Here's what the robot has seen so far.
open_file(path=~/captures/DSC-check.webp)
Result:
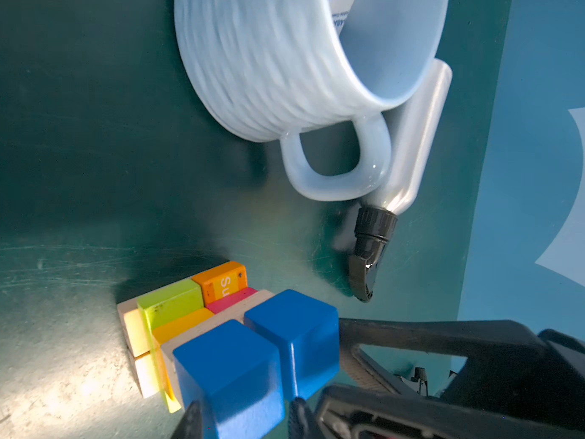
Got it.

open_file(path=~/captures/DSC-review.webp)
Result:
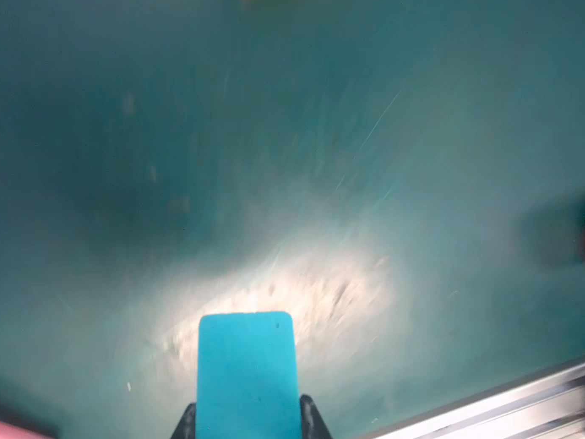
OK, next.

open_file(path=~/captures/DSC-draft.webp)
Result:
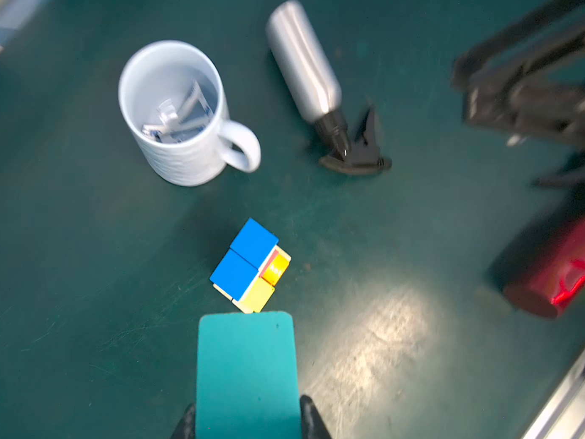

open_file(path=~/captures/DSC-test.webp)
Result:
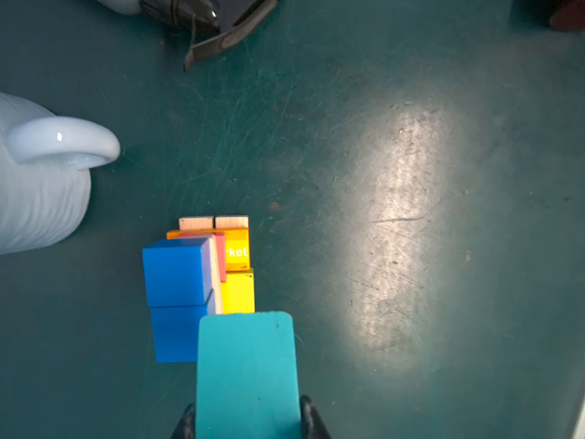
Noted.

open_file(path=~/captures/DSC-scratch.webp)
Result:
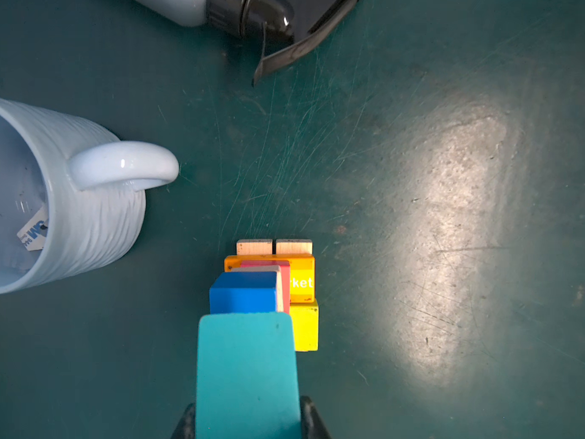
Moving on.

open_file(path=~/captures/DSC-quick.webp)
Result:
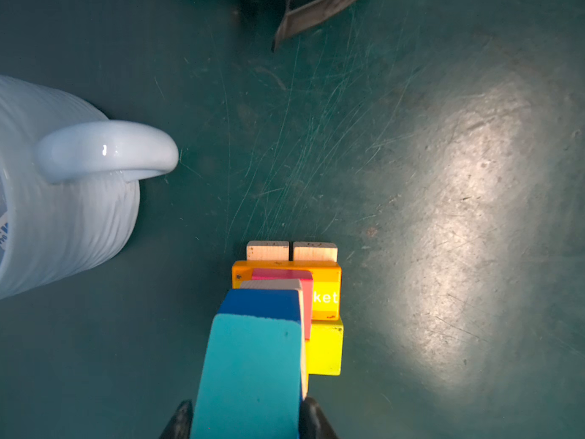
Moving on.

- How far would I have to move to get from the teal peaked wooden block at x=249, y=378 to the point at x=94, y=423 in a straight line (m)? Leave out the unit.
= 0.215
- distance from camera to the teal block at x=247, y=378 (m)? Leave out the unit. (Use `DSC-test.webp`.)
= 0.081
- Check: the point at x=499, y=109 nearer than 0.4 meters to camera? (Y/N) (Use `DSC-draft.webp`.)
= Y
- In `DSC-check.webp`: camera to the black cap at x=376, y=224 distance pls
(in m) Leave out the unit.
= 0.245
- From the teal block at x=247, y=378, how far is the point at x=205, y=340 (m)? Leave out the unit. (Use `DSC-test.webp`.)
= 0.017
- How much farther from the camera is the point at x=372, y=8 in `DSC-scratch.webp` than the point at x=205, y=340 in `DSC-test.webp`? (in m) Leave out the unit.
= 0.118
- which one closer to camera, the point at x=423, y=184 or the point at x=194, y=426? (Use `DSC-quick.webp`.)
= point at x=194, y=426
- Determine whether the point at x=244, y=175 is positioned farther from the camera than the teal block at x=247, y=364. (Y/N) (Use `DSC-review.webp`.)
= Y
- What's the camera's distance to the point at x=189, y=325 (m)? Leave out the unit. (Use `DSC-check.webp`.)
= 0.128
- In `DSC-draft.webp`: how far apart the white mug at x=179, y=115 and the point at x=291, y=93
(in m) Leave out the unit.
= 0.125
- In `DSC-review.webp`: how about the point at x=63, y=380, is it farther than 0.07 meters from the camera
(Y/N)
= Y
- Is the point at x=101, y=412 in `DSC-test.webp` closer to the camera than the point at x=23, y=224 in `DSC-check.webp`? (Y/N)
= N
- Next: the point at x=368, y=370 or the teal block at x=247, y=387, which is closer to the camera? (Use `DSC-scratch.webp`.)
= teal block at x=247, y=387
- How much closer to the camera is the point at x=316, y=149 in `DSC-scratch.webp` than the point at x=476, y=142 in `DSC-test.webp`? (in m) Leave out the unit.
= 0.043
